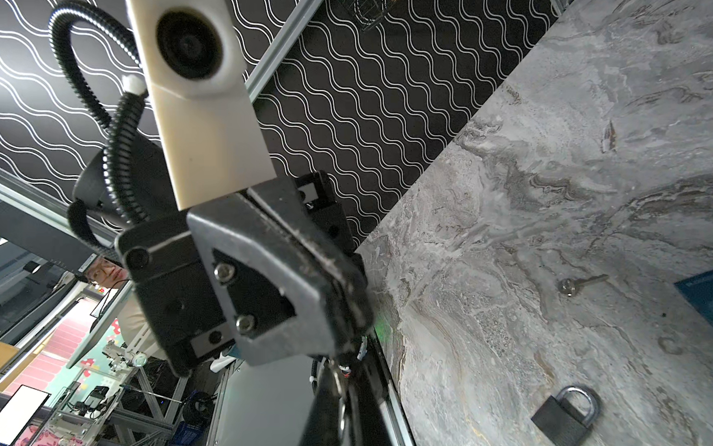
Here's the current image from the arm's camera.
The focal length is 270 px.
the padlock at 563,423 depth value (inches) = 9
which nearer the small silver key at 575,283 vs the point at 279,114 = small silver key at 575,283
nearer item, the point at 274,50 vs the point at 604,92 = point at 604,92
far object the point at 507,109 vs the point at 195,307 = point at 507,109
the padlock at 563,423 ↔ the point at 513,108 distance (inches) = 19
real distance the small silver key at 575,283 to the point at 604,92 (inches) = 11
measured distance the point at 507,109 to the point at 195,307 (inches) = 24
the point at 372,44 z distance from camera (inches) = 23
